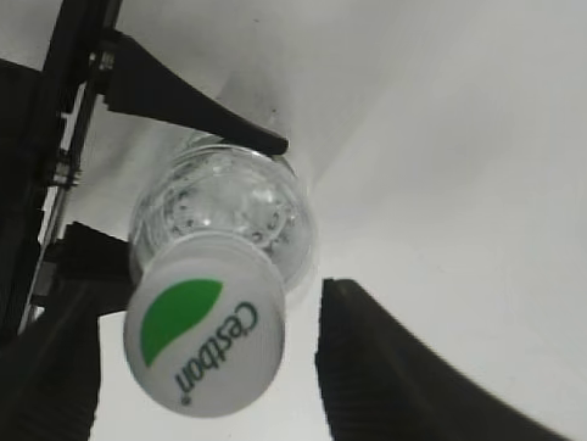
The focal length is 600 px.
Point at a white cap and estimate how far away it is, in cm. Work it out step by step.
Location: (203, 329)
Edge pixels: (204, 233), (204, 416)
Size in the image = 416 − 233 = 183 px
Actual size ≈ 3.5 cm
Depth = focal length × actual size ÷ size in the image = 600 × 3.5 ÷ 183 = 11.5 cm
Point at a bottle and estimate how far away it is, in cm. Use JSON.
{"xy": [211, 368], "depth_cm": 11.2}
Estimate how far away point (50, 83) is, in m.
0.185
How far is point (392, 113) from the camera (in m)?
0.278
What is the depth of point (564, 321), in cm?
29.4
